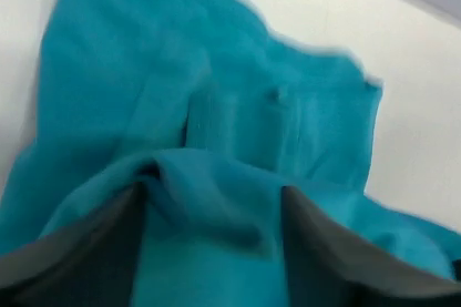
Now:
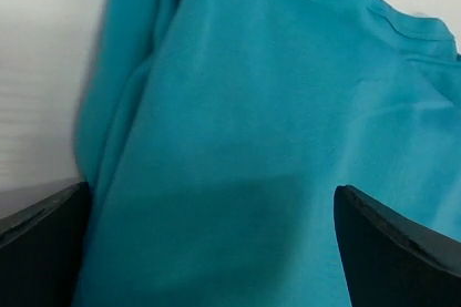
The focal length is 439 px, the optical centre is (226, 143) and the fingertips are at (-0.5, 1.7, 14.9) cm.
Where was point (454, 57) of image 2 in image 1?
[362, 84]
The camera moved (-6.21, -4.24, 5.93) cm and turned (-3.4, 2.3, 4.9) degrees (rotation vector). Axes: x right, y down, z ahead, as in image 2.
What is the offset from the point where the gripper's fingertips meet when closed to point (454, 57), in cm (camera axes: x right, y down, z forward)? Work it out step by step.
Match in image 1: (362, 84)
Lens distortion: small
Corrected for the turn = (362, 84) rotated by (3.4, -2.3, -4.9) degrees = (338, 47)
Parallax in x = 338 - 454 = -116 px
Pixels from centre = 338 - 226 = 112 px
Depth = (focal length * move right - pixels from centre * move ahead) / parallax = (439 * (-6.21) - 112 * 5.93) / (-116) = (-2726.19 - 664.16) / (-116) = -3390.35 / (-116) = 29.2 cm
Right of the camera ~ 15.4 cm
Down from the camera ~ -5.8 cm
From the fingertips = (right, down, depth) - fingertips = (15.4, -5.8, 29.2) - (-0.5, 1.7, 14.9) = (15.9, -7.5, 14.3) cm
Is that point where the fingertips would close? no
